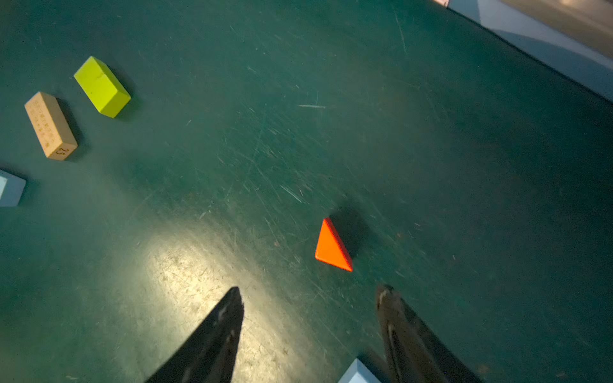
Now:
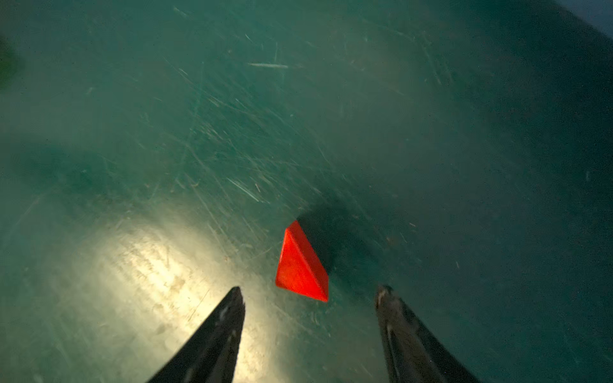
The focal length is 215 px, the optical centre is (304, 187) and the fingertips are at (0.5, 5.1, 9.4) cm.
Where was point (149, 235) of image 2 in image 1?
[224, 223]
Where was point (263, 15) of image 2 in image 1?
[309, 71]
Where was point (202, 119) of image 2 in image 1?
[264, 143]
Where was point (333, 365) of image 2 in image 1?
[354, 330]
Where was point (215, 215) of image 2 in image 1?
[270, 211]
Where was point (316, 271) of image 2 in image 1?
[343, 251]
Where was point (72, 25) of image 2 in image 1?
[180, 79]
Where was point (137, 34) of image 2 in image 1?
[222, 85]
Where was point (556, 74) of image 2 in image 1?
[533, 113]
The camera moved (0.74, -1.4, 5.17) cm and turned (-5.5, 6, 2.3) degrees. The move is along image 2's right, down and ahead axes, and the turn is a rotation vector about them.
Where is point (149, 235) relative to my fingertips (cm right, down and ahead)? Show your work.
Match in image 1: (224, 223)
Lens distortion: small
Corrected for the turn = (224, 223) rotated by (5.5, -6, -2.3) degrees = (200, 207)
Disparity in x = 200 - 149 = 51 px
Pixels from centre = 200 - 304 = -104 px
Depth = (focal length * move right - pixels from centre * move ahead) / disparity = (215 * 0.74 - (-104) * 5.17) / 51 = (159.1 - (-537.68)) / 51 = 696.78 / 51 = 13.7 cm
Right of the camera ≈ -9.9 cm
Down from the camera ≈ 2.9 cm
From the fingertips = (right, down, depth) - fingertips = (-9.9, 2.9, 13.7) - (0.5, 5.1, 9.4) = (-10.4, -2.2, 4.3) cm
If I closed now, would that point be between the fingertips? no
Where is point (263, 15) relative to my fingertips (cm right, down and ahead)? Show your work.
Match in image 1: (309, 71)
Lens distortion: small
Corrected for the turn = (309, 71) rotated by (5.5, -6, -2.3) degrees = (281, 43)
Disparity in y = 43 - 15 = 28 px
Pixels from centre = 43 - 187 = -144 px
Depth = (focal length * move down - pixels from centre * move ahead) / disparity = (215 * (-1.4) - (-144) * 5.17) / 28 = (-301 - (-744.48)) / 28 = 443.48 / 28 = 15.8 cm
Right of the camera ≈ -3.0 cm
Down from the camera ≈ -11.8 cm
From the fingertips = (right, down, depth) - fingertips = (-3.0, -11.8, 15.8) - (0.5, 5.1, 9.4) = (-3.5, -16.9, 6.4) cm
If I closed now, would that point be between the fingertips? no
